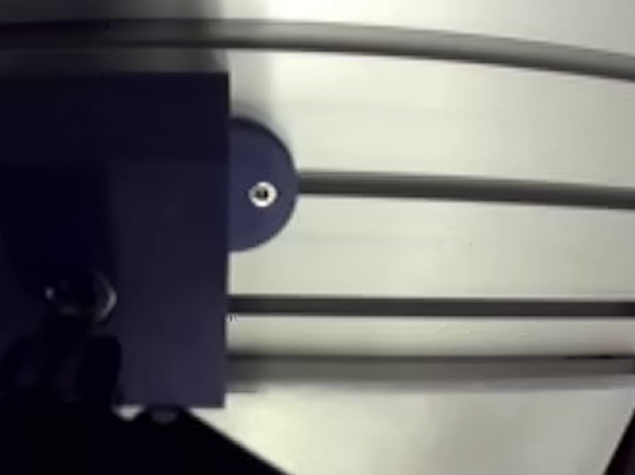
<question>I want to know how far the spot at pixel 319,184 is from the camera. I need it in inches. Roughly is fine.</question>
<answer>Somewhere near 10 in.</answer>
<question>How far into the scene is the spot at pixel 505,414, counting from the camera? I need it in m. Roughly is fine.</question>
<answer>It's 0.30 m away.</answer>
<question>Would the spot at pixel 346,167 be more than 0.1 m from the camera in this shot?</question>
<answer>Yes.</answer>
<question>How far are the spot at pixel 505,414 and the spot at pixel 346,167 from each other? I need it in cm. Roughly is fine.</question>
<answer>Looks like 13 cm.</answer>
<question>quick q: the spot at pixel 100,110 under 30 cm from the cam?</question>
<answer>Yes.</answer>
